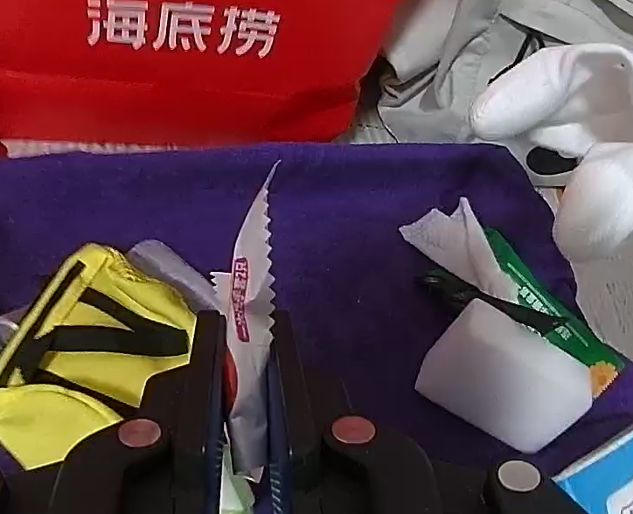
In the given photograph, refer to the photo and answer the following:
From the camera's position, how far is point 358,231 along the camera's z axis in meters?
0.320

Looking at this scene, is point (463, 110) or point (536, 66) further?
point (463, 110)

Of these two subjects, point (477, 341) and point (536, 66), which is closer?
point (536, 66)

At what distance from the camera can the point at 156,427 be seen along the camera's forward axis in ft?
0.267

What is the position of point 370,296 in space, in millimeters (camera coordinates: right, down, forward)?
(30, 22, 298)

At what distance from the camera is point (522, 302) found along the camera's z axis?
0.996ft

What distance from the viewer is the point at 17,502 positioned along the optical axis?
0.219 feet

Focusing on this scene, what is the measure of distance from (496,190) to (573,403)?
0.148 meters

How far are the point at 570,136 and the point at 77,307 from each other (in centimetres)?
20.1

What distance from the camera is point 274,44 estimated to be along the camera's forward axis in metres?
0.262

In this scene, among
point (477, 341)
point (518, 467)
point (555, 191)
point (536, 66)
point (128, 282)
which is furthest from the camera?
point (555, 191)

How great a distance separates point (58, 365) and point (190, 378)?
117 millimetres

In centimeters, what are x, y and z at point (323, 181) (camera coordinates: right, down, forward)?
(0.5, -4.4, 31.3)

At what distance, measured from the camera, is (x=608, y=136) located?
16.0cm

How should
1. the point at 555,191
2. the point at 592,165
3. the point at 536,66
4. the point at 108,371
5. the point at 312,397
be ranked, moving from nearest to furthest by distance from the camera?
the point at 312,397, the point at 592,165, the point at 536,66, the point at 108,371, the point at 555,191

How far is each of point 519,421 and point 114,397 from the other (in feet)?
0.629

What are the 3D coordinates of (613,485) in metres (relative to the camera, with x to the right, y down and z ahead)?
(0.142, 0.110, 0.210)

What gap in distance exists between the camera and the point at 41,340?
0.185 m

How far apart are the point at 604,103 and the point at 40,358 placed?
0.718 feet

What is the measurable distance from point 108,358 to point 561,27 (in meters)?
0.322

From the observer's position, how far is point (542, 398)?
0.244 meters

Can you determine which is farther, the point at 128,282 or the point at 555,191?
the point at 555,191

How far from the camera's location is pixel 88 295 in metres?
0.215
